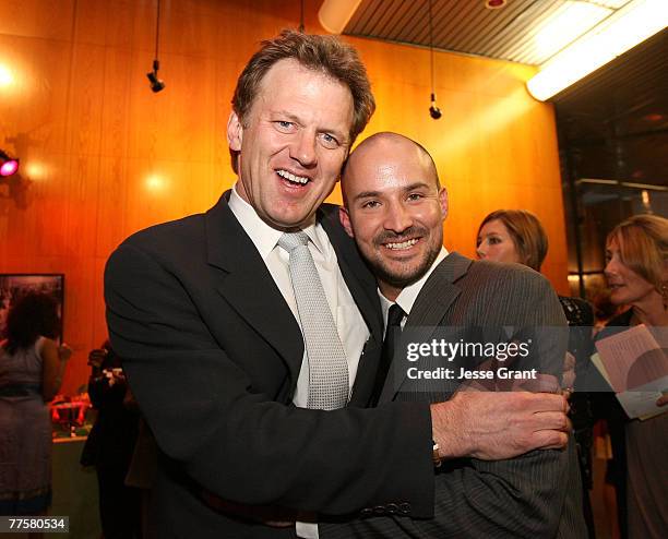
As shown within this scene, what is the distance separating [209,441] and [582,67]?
22.0 ft

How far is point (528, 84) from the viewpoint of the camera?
704cm

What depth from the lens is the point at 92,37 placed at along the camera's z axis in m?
5.26

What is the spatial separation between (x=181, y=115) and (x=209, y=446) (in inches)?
206

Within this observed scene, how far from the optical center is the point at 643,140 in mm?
4461

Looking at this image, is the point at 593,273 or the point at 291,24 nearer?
the point at 291,24

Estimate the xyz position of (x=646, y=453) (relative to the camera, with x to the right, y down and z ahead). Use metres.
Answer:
(1.38, 0.81, 2.16)

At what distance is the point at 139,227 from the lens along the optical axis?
5262 millimetres

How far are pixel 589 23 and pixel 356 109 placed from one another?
599 centimetres

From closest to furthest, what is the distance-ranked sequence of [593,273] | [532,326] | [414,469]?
1. [414,469]
2. [532,326]
3. [593,273]

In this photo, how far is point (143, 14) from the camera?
5402 mm

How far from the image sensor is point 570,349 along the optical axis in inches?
74.2

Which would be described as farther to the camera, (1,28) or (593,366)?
(1,28)

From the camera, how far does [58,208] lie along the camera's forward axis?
5059 mm

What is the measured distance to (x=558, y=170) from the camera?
7.23 m

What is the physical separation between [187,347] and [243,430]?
0.21 meters

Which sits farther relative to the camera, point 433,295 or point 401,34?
point 401,34

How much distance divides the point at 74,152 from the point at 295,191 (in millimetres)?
4728

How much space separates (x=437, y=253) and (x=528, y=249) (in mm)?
1527

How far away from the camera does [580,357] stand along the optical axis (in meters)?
2.07

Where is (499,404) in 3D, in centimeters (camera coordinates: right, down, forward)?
(32, 26, 93)

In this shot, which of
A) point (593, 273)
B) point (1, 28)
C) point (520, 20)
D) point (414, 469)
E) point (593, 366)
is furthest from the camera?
point (593, 273)

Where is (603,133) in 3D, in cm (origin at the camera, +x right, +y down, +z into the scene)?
(365, -184, 664)
